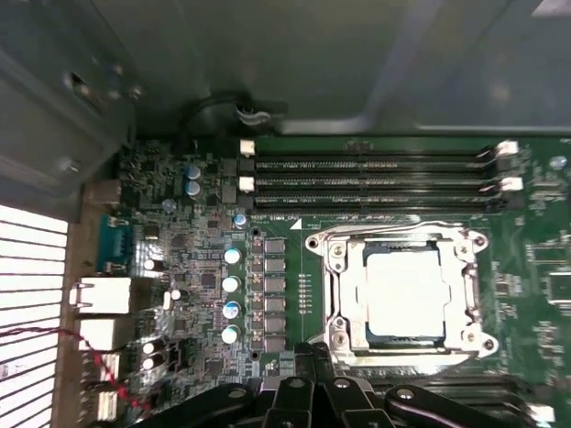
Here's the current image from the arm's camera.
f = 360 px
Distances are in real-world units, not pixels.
Going straight from pixel (177, 84) to pixel (460, 392) covers 20.8 centimeters.
The distance between the lens and pixel (374, 158) is 21.1 centimeters.
The distance between the lens and pixel (460, 392) is 18.7 centimeters.
From the camera, pixel (168, 318) is more distant than pixel (177, 84) by 3.3 centimeters.
From the viewpoint of this photo, pixel (324, 115) is 20.0 centimeters away.
The camera is separated from pixel (462, 347) by 18.9 centimeters.
Along the camera's viewing axis, pixel (270, 334) is 19.0 centimeters out.
The distance separating pixel (168, 318) and pixel (462, 347) is roughly 15.7 centimeters.
